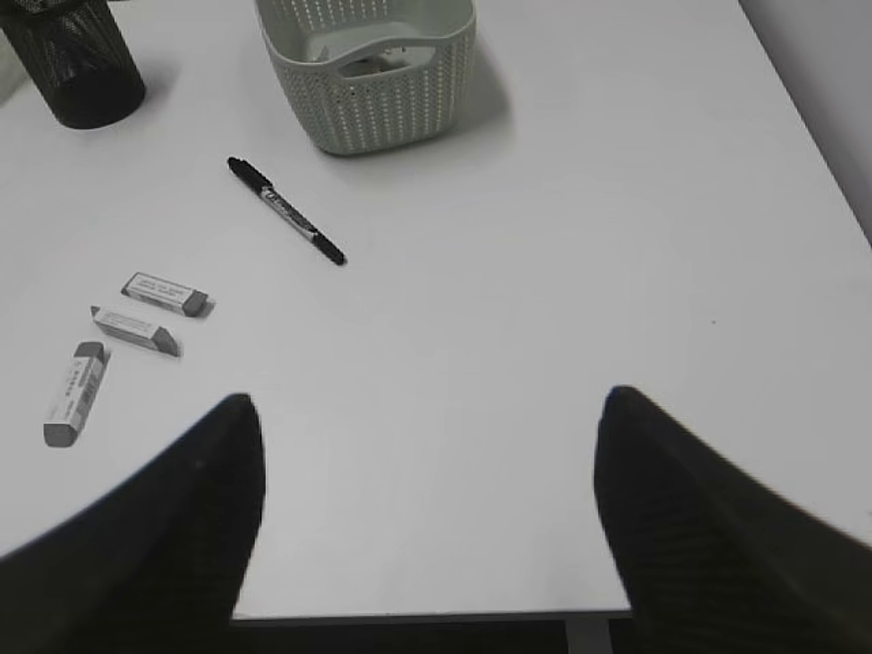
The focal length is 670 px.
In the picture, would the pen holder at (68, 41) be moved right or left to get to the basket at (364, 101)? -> right
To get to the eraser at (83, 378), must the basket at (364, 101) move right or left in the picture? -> left
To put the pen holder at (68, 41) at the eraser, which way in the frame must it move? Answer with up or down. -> down
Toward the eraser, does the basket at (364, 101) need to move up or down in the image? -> down
